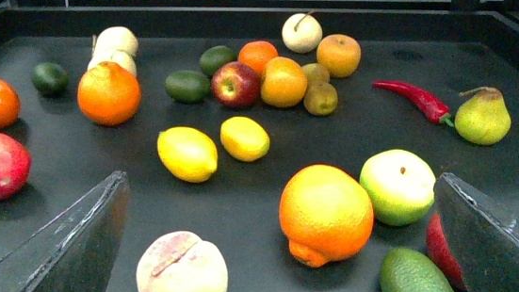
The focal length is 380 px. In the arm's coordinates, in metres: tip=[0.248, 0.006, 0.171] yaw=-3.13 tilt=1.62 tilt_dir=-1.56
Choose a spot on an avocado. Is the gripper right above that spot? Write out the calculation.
Avocado: at (419, 284)
Going straight down, the gripper lands: below the image
Error right in the image ≈ 0.135 m
Error up in the image ≈ 0.134 m
Image right, in the arm's axes = (cos(yaw), sin(yaw)) = (cos(-3.13), sin(-3.13)) = (-1.000, -0.012)
Image up, in the arm's axes = (-sin(yaw), cos(yaw)) = (0.012, -1.000)
Move = error right · image right + error up · image up = 0.135 · (-1.000, -0.012) + 0.134 · (0.012, -1.000) = (-0.133, -0.136) m
Target = tip + move = (0.248, 0.006) + (-0.133, -0.136) = (0.115, -0.130) m
Distance to move = √((-0.133)² + (-0.136)²) = 0.190 m
Lined up (within 0.02 m)? 0.190 ≥ 0.02, so no
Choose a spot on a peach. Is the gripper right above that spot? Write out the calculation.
Peach: at (182, 271)
Going straight down, the gripper lands: below the image
Error right in the image ≈ -0.069 m
Error up in the image ≈ 0.138 m
Image right, in the arm's axes = (cos(yaw), sin(yaw)) = (cos(-3.13), sin(-3.13)) = (-1.000, -0.012)
Image up, in the arm's axes = (-sin(yaw), cos(yaw)) = (0.012, -1.000)
Move = error right · image right + error up · image up = -0.069 · (-1.000, -0.012) + 0.138 · (0.012, -1.000) = (0.071, -0.137) m
Target = tip + move = (0.248, 0.006) + (0.071, -0.137) = (0.319, -0.131) m
Distance to move = √(0.071² + (-0.137)²) = 0.154 m
Lined up (within 0.02 m)? 0.154 ≥ 0.02, so no
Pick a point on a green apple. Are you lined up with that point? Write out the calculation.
Green apple: at (398, 186)
Going straight down, the gripper lands: below the image
Error right in the image ≈ 0.155 m
Error up in the image ≈ 0.248 m
Image right, in the arm's axes = (cos(yaw), sin(yaw)) = (cos(-3.13), sin(-3.13)) = (-1.000, -0.012)
Image up, in the arm's axes = (-sin(yaw), cos(yaw)) = (0.012, -1.000)
Move = error right · image right + error up · image up = 0.155 · (-1.000, -0.012) + 0.248 · (0.012, -1.000) = (-0.152, -0.250) m
Target = tip + move = (0.248, 0.006) + (-0.152, -0.250) = (0.096, -0.244) m
Distance to move = √((-0.152)² + (-0.250)²) = 0.293 m
Lined up (within 0.02 m)? 0.293 ≥ 0.02, so no
